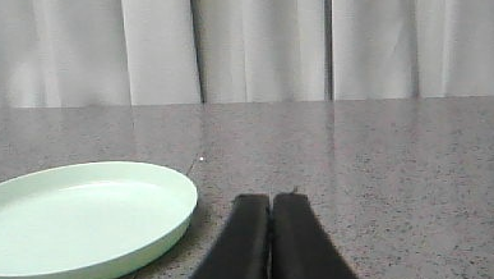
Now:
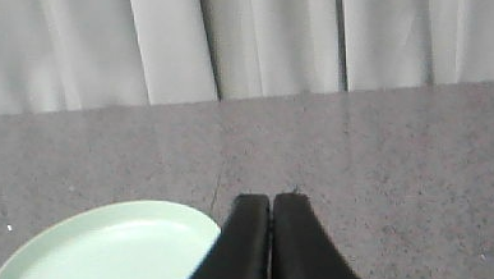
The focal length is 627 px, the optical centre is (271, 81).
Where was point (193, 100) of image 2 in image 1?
[176, 102]
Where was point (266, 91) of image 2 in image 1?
[250, 97]
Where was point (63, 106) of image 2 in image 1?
[42, 104]
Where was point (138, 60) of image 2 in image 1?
[123, 58]
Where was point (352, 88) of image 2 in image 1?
[338, 98]
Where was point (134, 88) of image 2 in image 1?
[117, 88]
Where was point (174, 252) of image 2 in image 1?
[142, 208]
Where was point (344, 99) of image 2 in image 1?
[329, 107]
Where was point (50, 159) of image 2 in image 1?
[22, 138]
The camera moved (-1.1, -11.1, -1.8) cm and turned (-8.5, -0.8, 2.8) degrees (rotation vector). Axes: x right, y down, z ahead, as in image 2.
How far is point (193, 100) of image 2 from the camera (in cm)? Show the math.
Same point in image 1: (176, 102)
Lens distortion: small
With the camera's turn undone = (176, 102) rotated by (8.5, 0.8, -2.8) degrees = (183, 13)
Shift in y = 13 - 100 = -87 px
Pixels from centre = 13 - 81 = -68 px
Depth = (focal length * move down - pixels from centre * move ahead) / shift = (627 * (-11.1) - (-68) * (-1.8)) / (-87) = (-6959.7 - 122.4) / (-87) = -7082.1 / (-87) = 81.4 cm
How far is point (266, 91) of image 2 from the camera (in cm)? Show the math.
Same point in image 1: (250, 97)
Lens distortion: small
With the camera's turn undone = (250, 97) rotated by (8.5, 0.8, -2.8) degrees = (257, 4)
Shift in y = 4 - 91 = -87 px
Pixels from centre = 4 - 81 = -77 px
Depth = (focal length * move down - pixels from centre * move ahead) / shift = (627 * (-11.1) - (-77) * (-1.8)) / (-87) = (-6959.7 - 138.6) / (-87) = -7098.3 / (-87) = 81.6 cm
